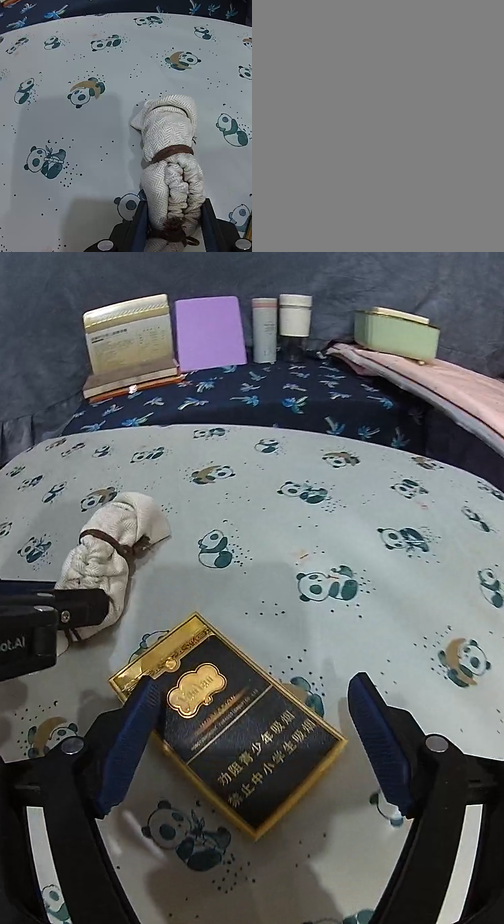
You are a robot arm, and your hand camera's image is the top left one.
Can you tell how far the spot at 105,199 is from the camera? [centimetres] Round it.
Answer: 13 centimetres
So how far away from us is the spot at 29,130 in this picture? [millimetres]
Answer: 169 millimetres
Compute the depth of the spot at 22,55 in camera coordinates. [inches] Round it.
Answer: 9 inches
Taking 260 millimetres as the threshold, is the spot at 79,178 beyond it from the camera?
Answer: no
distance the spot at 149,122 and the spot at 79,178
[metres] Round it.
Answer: 0.06 metres
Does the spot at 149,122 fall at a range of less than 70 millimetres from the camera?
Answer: no
